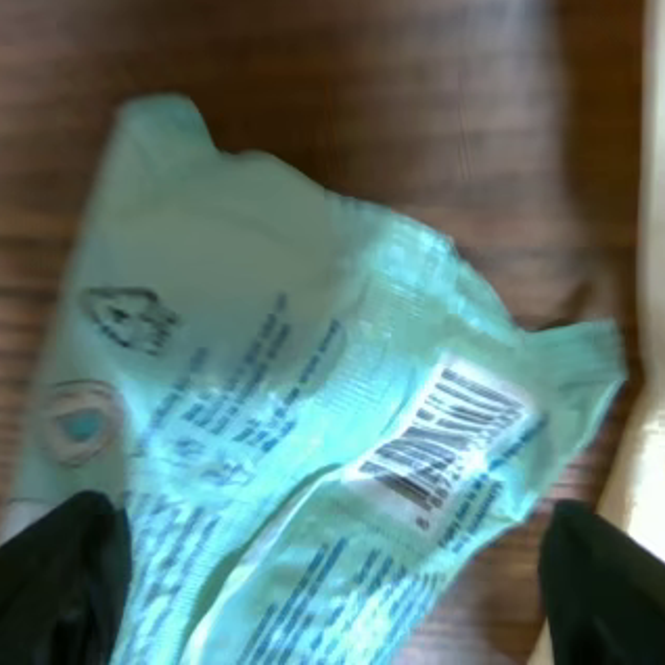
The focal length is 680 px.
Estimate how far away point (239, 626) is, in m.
0.110
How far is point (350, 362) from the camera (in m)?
0.097
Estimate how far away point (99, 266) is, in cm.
9.4
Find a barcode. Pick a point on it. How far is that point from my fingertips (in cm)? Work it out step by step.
Where the fingertips would meet: pixel (319, 530), depth ≈ 9.5 cm
Barcode: pixel (471, 406), depth ≈ 10.4 cm
Forward = object depth - fingertip depth = 10.4 - 9.5 = 0.9 cm
Right of the fingertips ≈ 2.3 cm
Down from the fingertips ≈ -1.6 cm
Straight-line distance = √(forward² + right² + down²) = √(0.9² + 2.3² + (-1.6)²) = 2.9 cm
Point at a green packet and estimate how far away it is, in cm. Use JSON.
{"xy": [297, 392], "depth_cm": 9.7}
